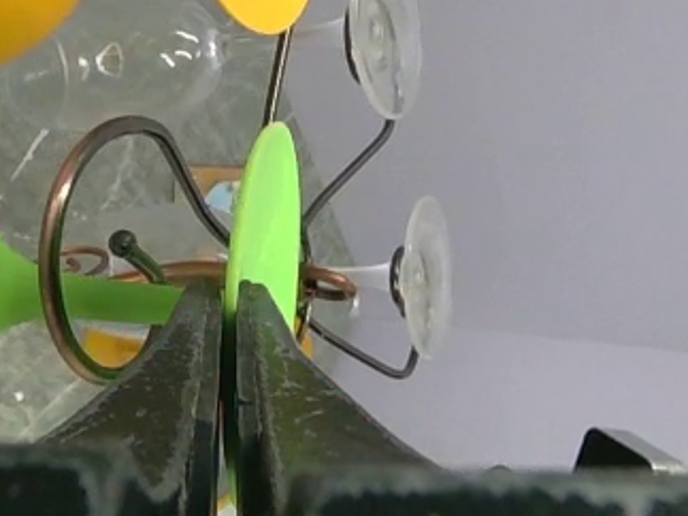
What is the Euclidean distance between the surface at (484, 135) and the surface at (663, 71)? Answer: Looks like 0.194 metres.
How far is the surface at (542, 141) to the surface at (591, 284)? Answer: Best guess: 0.231 metres.
Does the surface at (473, 263) appear deeper in the image than the surface at (484, 135)? Answer: yep
Quick one: the surface at (542, 141) nearer the lens than the surface at (591, 284)? Answer: yep
which of the surface at (663, 71) and the surface at (139, 393) does the camera see from farther away Answer: My answer is the surface at (663, 71).
